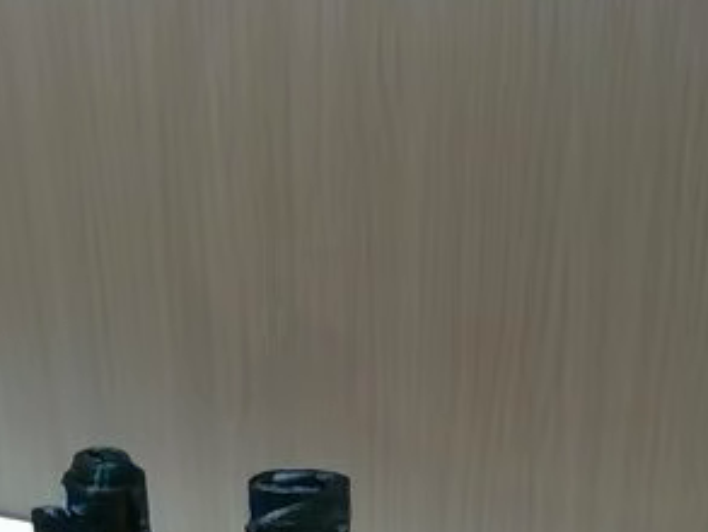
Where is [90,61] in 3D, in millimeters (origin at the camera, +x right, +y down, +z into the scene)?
(-168, -130, 627)

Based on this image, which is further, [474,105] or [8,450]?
[8,450]

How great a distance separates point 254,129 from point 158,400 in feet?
0.669

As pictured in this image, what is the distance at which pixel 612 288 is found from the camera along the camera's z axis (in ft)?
1.795

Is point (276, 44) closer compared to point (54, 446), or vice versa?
point (276, 44)

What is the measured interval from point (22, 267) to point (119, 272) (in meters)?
0.078

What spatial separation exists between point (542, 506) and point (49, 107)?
1.355 feet

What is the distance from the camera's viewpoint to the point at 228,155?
0.609 m

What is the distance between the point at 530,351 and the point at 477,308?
41mm

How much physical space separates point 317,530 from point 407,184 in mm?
240

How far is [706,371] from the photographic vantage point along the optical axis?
53.9 centimetres

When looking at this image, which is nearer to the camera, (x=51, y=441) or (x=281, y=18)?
(x=281, y=18)

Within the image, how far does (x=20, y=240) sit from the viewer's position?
2.208 ft

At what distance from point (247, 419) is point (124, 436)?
0.331 ft

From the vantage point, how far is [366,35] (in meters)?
0.564

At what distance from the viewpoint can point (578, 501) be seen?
0.580 metres

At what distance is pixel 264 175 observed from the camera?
0.603m

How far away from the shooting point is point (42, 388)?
27.33 inches

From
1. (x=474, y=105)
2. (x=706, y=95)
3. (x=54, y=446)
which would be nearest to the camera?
(x=706, y=95)

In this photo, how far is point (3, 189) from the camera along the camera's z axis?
0.669 m

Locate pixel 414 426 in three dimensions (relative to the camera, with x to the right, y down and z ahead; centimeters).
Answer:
(3.9, 10.4, 60.6)

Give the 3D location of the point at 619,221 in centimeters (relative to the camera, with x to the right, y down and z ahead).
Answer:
(15.0, -2.5, 53.8)

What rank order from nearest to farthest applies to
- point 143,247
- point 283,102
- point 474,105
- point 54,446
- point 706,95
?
point 706,95 < point 474,105 < point 283,102 < point 143,247 < point 54,446
